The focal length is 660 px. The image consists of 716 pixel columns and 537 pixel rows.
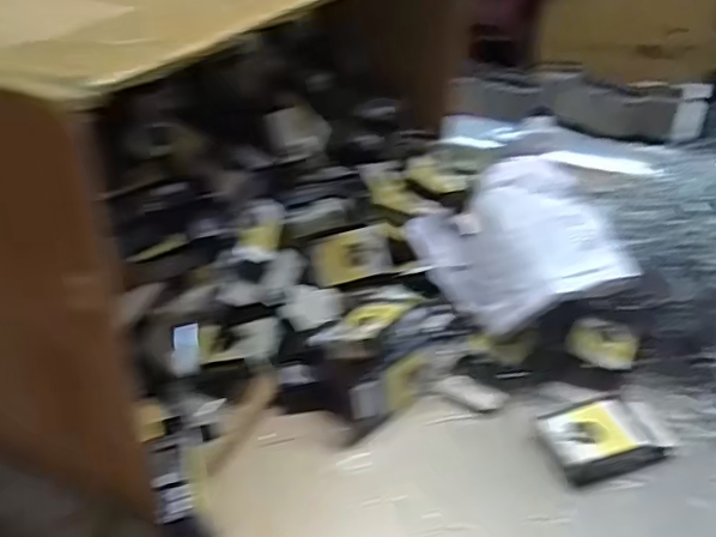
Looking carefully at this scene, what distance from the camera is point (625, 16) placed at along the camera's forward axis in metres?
2.086

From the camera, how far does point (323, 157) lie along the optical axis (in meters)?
0.666

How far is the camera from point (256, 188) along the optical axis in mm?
589

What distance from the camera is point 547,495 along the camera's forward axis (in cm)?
48.3

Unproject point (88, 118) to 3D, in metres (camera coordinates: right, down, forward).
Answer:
(-0.118, -0.066, 0.290)

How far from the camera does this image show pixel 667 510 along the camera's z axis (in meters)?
0.478

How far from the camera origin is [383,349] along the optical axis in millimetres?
521

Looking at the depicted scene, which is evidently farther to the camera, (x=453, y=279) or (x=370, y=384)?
(x=453, y=279)

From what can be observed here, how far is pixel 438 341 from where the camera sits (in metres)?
0.583

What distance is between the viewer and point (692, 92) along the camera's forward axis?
99.6 centimetres

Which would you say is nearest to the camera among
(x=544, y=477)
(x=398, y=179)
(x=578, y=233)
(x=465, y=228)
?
(x=544, y=477)

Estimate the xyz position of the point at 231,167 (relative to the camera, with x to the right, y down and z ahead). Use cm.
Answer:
(-10.7, -8.6, 56.2)

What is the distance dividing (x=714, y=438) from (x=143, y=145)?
19.92 inches

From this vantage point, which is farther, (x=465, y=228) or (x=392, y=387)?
(x=465, y=228)

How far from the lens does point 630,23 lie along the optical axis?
2.098m

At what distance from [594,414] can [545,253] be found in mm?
135

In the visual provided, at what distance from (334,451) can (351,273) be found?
6.51 inches

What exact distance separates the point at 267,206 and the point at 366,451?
22.6 cm

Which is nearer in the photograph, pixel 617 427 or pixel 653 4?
pixel 617 427

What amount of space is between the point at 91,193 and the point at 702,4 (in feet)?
6.982

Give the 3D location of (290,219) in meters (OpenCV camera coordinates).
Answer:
(-0.060, -0.043, 0.589)

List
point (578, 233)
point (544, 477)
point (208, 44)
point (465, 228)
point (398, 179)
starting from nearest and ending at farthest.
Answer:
point (208, 44)
point (544, 477)
point (578, 233)
point (465, 228)
point (398, 179)

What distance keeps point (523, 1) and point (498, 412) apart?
84.33 inches
